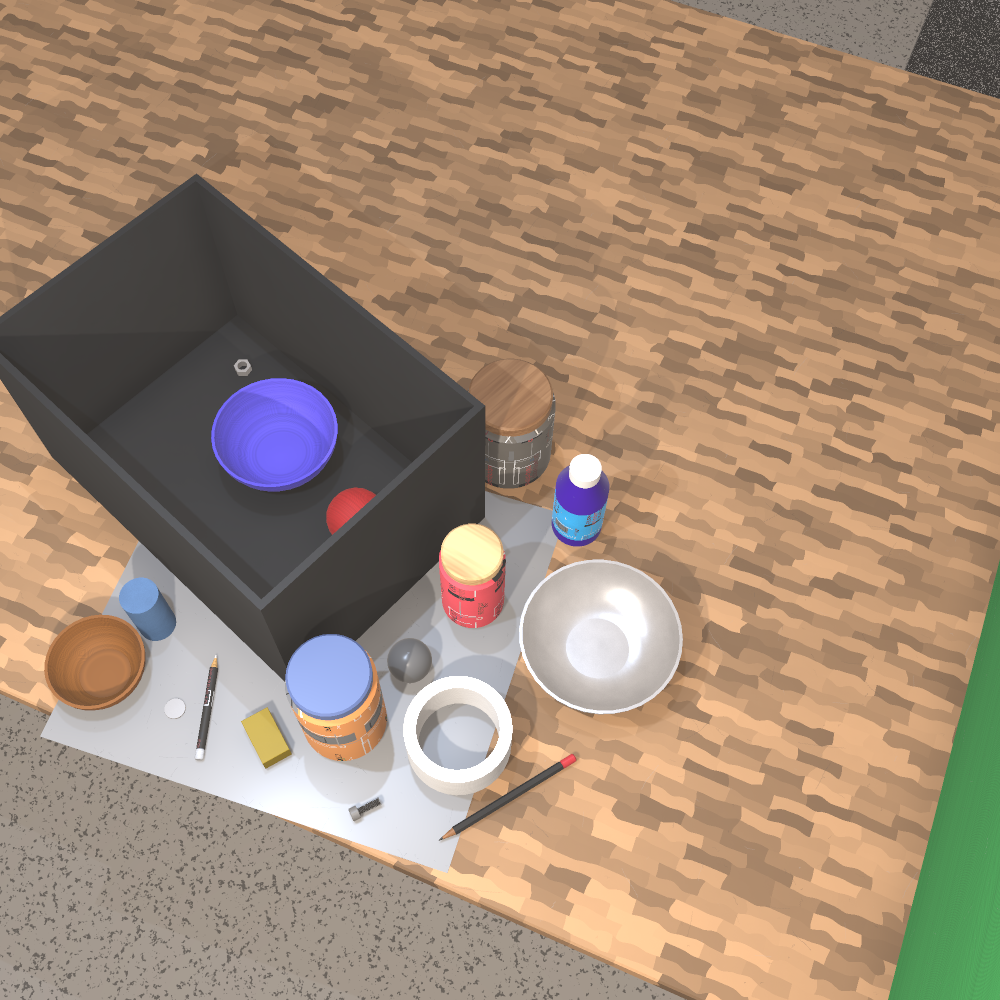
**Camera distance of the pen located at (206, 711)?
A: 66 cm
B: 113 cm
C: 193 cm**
B

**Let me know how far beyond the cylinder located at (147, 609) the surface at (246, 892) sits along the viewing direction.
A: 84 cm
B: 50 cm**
A

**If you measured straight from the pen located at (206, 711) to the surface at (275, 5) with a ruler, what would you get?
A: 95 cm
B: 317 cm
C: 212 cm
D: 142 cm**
A

